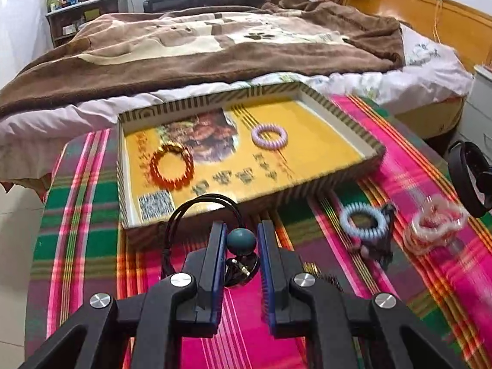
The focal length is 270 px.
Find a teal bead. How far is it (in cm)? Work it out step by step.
Position in the image: (241, 242)
Endpoints: (241, 227), (241, 255)
Span in the image = 255 - 227 = 28 px
Physical span ≈ 1.2 cm
Distance = focal length · physical span / span in the image = 270 · 1.2 / 28 = 11.6 cm
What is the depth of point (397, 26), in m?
1.103
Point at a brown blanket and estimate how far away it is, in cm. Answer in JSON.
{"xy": [118, 55], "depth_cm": 78.5}
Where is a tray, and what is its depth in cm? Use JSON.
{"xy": [327, 150], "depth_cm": 36.4}
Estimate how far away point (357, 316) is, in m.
0.061
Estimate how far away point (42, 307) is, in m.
0.169
